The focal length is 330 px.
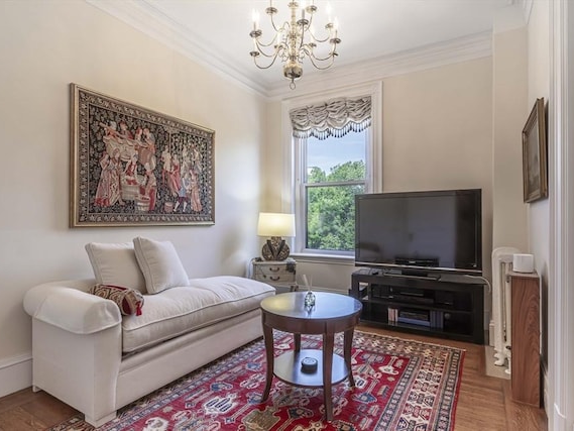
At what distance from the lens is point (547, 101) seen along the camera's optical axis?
6.15ft

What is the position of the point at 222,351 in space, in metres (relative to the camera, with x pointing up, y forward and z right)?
(-1.02, 2.51, -0.48)

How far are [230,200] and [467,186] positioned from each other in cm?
256

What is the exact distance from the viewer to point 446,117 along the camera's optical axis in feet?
11.3

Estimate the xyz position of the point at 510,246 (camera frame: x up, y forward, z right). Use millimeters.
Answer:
(-265, 2777, 1900)

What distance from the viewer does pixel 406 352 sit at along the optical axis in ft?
8.69

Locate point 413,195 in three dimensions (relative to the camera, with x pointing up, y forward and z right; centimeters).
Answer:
(20, 325, 124)

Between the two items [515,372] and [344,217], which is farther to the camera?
[344,217]

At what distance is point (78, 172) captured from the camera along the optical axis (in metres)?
2.42

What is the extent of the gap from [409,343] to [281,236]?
1744 mm

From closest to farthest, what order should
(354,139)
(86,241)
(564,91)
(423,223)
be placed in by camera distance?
1. (564,91)
2. (86,241)
3. (423,223)
4. (354,139)

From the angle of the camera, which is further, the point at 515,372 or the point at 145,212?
the point at 145,212

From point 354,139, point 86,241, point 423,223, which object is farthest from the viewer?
point 354,139

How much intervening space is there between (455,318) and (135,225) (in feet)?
9.74

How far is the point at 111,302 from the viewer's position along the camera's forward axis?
1.81 m

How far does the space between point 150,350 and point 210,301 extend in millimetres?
526

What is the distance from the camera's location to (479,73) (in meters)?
3.30

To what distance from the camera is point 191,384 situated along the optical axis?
7.10 feet

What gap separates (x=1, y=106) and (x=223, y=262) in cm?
234

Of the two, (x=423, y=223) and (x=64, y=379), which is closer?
(x=64, y=379)

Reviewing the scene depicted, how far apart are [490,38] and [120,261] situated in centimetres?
385

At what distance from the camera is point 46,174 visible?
2.28 meters

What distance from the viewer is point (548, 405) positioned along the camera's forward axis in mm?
1718
